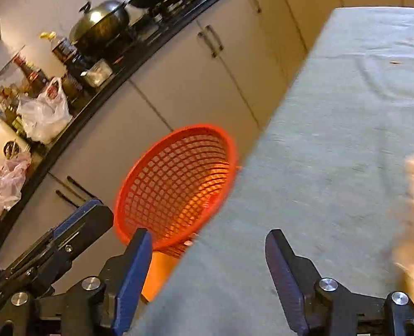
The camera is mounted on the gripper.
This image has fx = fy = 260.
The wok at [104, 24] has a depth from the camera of 835 mm.
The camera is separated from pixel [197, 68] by 955 mm.
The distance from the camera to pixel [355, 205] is 195 mm.
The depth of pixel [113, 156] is 788 mm.
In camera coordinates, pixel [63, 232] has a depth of 145 mm.
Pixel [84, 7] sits 840 mm from the camera.
